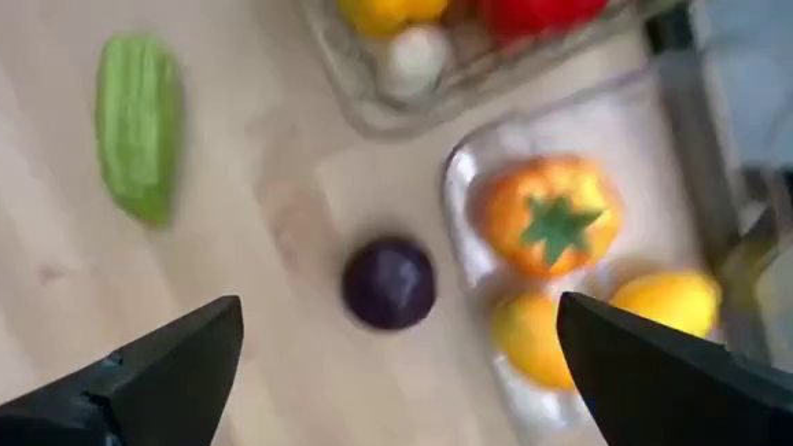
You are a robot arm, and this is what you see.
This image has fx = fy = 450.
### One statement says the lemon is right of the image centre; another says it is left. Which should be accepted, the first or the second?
The first.

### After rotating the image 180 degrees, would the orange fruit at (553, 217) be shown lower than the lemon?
Yes.

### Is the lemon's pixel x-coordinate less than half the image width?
No.

